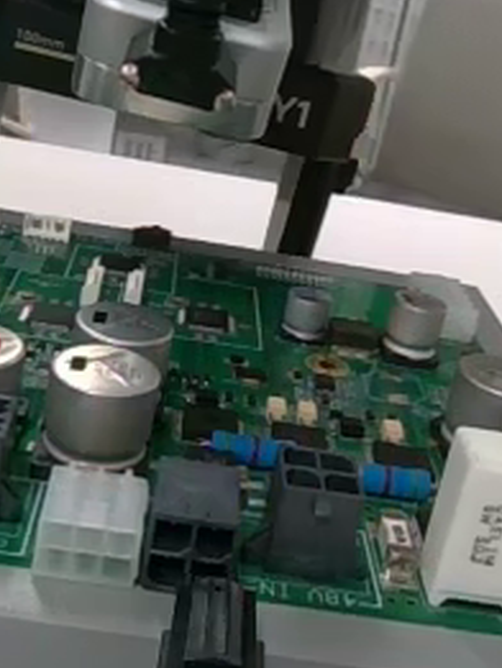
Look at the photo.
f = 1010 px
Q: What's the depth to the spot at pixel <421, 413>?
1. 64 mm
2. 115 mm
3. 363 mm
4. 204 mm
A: 4. 204 mm
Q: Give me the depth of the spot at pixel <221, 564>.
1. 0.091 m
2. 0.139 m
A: 2. 0.139 m
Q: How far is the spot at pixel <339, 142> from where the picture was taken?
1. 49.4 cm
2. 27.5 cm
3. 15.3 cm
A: 2. 27.5 cm
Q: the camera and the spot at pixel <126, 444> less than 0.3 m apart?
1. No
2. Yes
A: 2. Yes
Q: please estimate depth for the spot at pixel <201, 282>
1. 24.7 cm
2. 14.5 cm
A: 1. 24.7 cm
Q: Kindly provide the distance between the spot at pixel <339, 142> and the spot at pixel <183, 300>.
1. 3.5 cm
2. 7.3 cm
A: 2. 7.3 cm
